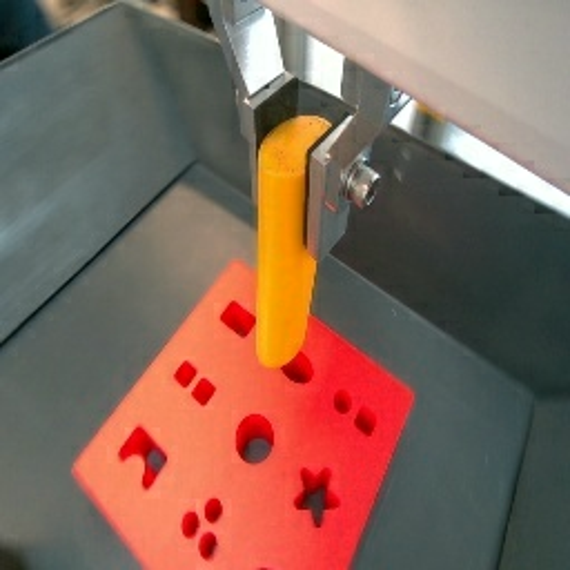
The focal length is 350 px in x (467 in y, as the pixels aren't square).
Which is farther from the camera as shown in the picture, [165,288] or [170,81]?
[170,81]

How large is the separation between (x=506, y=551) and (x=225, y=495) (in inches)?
10.03

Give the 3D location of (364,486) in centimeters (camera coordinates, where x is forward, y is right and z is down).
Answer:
(29.7, 7.3, 13.0)

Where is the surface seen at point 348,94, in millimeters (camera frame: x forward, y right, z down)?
(111, 22, -46)

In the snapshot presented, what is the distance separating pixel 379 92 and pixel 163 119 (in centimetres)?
50.5

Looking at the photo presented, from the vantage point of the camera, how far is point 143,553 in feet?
0.902

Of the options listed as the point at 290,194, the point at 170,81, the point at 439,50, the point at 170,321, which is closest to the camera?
the point at 439,50

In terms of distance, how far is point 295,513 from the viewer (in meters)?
0.288

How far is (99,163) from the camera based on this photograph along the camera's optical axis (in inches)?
18.77

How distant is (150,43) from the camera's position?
1.637ft

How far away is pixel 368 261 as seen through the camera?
0.451 meters

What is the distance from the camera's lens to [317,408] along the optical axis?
0.330 m

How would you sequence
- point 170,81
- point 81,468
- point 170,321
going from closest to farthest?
point 81,468
point 170,321
point 170,81

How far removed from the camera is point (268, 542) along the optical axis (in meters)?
0.278

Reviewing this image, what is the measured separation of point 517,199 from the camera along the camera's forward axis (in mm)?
326

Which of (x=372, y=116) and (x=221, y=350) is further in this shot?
(x=221, y=350)

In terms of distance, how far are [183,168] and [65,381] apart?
0.295 metres

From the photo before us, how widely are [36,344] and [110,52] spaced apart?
0.308 m

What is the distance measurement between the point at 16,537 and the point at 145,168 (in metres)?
0.370

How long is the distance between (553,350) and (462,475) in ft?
0.443

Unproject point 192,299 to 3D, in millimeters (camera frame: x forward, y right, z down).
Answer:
(448, -111, 14)

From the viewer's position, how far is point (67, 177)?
45.2cm

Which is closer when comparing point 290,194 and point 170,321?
point 290,194
